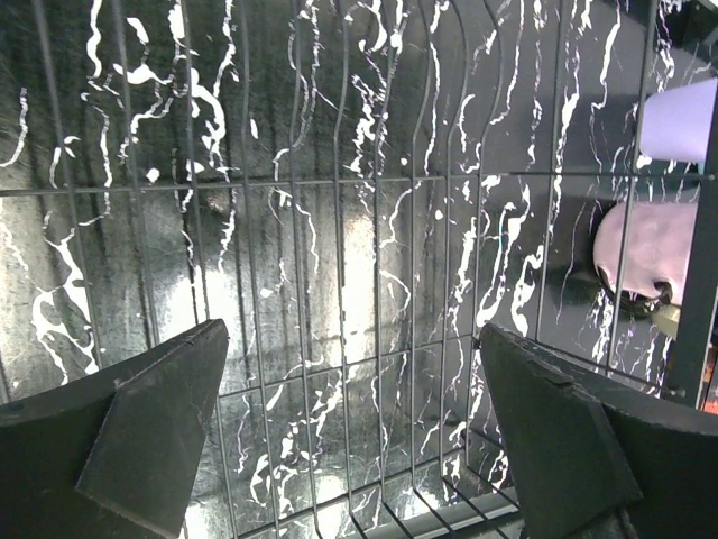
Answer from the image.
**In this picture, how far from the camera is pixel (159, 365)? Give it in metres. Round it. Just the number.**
0.10

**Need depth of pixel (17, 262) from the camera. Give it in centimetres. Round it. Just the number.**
20

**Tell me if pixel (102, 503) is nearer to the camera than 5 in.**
yes

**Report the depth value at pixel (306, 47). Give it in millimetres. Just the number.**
248

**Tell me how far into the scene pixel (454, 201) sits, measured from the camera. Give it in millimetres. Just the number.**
322

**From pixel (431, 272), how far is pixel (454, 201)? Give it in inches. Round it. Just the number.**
2

